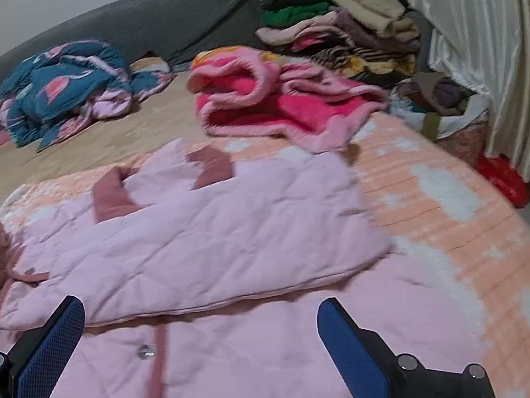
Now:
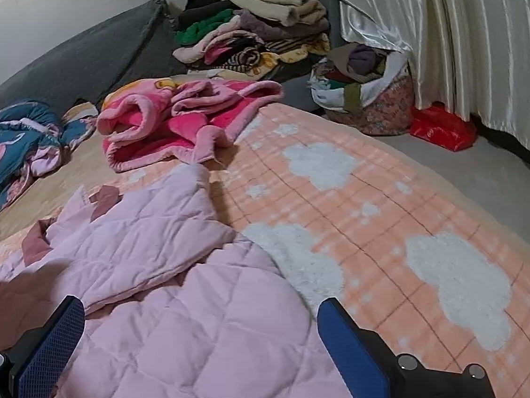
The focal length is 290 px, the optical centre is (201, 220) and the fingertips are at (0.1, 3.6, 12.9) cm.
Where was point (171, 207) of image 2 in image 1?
[329, 196]
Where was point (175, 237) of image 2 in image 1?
[341, 234]
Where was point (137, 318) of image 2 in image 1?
[296, 324]
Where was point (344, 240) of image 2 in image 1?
[481, 276]
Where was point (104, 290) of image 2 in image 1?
[252, 282]
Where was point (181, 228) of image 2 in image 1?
[347, 225]
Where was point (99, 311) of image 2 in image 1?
[231, 306]
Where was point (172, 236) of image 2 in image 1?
[337, 232]
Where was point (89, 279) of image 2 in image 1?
[222, 261]
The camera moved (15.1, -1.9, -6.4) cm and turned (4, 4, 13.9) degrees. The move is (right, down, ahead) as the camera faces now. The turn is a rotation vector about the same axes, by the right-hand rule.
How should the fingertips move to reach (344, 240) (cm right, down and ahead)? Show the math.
Same point in image 1: (481, 276)
Lens distortion: too large to triangulate
Depth ≈ 28.7 cm
Right of the camera ≈ 15.4 cm
Down from the camera ≈ 2.2 cm
From the fingertips = (right, down, depth) - fingertips = (15.4, 2.2, 28.7) - (0.1, 3.6, 12.9) = (15.3, -1.4, 15.8) cm
Between the fingers? no
